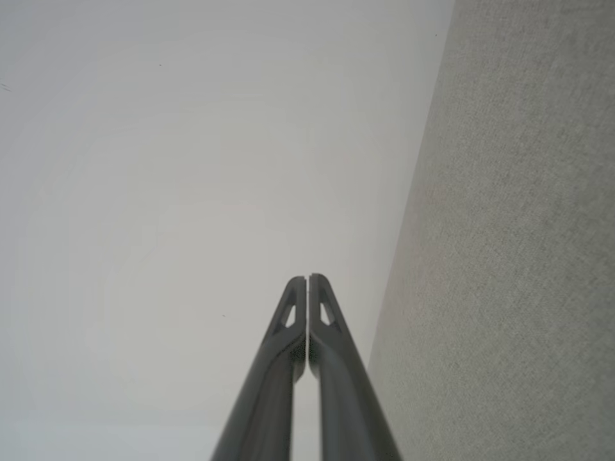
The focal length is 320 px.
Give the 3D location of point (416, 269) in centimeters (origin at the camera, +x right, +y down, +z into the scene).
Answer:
(11.9, 4.3, 35.0)

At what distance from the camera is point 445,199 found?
0.944 ft

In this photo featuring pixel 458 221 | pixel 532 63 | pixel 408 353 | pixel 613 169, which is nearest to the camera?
pixel 613 169

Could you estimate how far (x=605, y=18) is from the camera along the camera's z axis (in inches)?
5.27

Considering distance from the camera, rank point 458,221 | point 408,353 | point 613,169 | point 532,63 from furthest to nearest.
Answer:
point 408,353, point 458,221, point 532,63, point 613,169

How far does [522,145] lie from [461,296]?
120mm

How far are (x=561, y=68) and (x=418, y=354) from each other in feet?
0.89

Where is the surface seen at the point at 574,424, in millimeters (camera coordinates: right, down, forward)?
(128, 93, 148)

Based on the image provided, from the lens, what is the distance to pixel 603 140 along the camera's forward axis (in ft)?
0.45

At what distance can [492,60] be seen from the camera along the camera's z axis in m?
0.22

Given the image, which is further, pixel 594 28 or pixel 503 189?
pixel 503 189

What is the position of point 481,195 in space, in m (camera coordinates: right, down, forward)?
(0.125, -0.025, 0.229)

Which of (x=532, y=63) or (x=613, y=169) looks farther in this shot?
(x=532, y=63)

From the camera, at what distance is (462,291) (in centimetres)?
24.9

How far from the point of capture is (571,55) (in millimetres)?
153

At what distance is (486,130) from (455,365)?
0.18 meters

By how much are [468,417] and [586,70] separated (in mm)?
233

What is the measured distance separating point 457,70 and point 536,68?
112 mm

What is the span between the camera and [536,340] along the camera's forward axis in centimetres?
17.3

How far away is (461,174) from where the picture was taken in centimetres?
26.0

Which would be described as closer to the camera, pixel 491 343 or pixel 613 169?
pixel 613 169

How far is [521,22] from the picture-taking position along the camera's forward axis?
0.19 m

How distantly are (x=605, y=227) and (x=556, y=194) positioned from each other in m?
0.03
